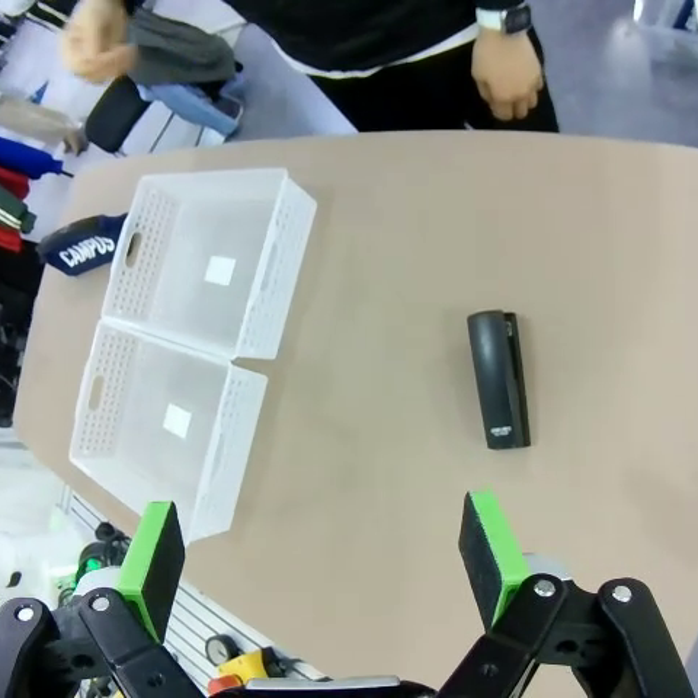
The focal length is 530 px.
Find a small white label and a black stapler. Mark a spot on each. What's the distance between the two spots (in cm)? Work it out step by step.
Small white label: at (220, 268), depth ≈ 68.3 cm
Black stapler: at (492, 327), depth ≈ 40.9 cm
Offset in the image plane ≈ 28.3 cm
Depth offset = 68.3 − 40.9 = 27.4 cm
Straight-line distance = √(offset in the image plane² + depth offset²) = √(28.3² + 27.4²) = 39.4 cm
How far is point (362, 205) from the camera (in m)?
0.566
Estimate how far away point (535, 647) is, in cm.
8.0
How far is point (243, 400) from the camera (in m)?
0.576
